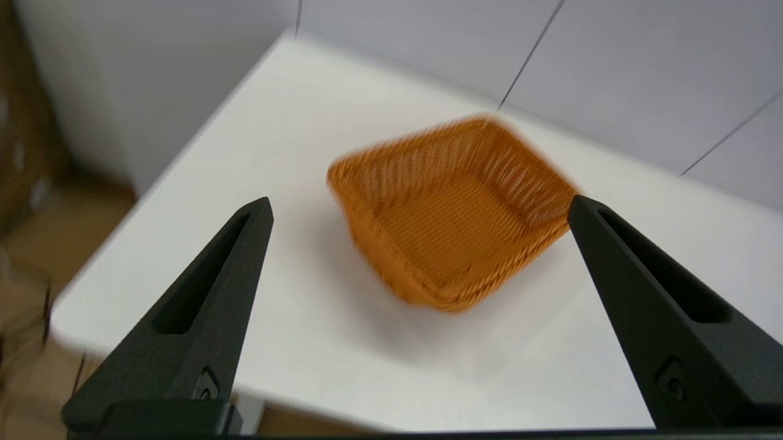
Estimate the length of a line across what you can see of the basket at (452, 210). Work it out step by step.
True span ~ 19.5 cm
Edges: (402, 138), (511, 276)
Apparent span = sqrt((511 - 402)**2 + (276 - 138)**2) = 176 px
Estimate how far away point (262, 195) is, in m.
0.449
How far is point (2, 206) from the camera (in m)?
0.968
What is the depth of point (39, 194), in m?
1.058
